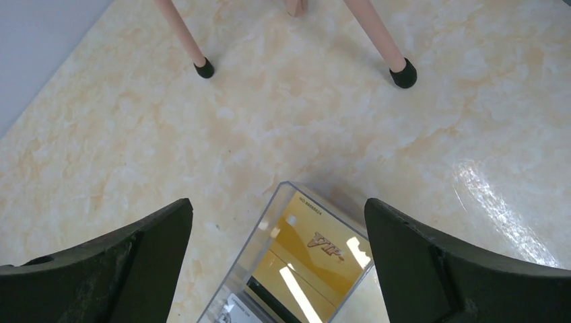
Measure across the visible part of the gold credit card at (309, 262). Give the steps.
Actual size ≈ 8.1 cm
Opposite edges: (275, 239), (349, 290)
Size in the image = sqrt((349 - 275)^2 + (290 - 239)^2) = 90 px
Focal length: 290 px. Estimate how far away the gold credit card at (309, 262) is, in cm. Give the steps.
Depth = focal length * actual size / size in the image = 290 * 8.1 / 90 = 26.1 cm
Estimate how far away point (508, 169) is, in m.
0.232
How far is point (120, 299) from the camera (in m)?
0.083
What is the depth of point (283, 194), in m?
0.296
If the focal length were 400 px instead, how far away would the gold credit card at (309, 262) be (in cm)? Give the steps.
Depth = focal length * actual size / size in the image = 400 * 8.1 / 90 = 36.0 cm
